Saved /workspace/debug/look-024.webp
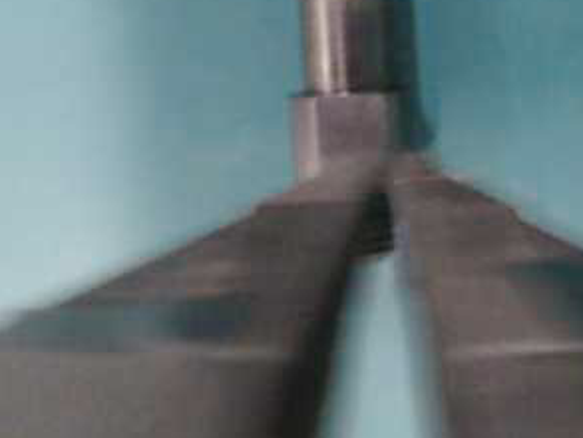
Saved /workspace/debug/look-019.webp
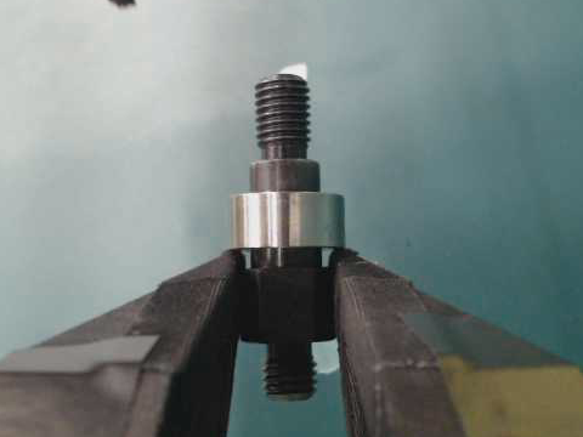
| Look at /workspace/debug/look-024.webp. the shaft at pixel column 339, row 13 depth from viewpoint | 19.4 centimeters |
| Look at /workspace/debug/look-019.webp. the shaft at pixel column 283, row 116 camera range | 15.8 centimeters |
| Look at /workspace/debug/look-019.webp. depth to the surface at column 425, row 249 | 23.2 centimeters |
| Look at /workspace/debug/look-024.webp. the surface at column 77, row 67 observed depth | 20.8 centimeters |
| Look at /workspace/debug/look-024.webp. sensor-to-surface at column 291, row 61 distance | 20.4 centimeters |
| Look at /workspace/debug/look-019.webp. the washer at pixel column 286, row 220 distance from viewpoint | 15.3 centimeters |
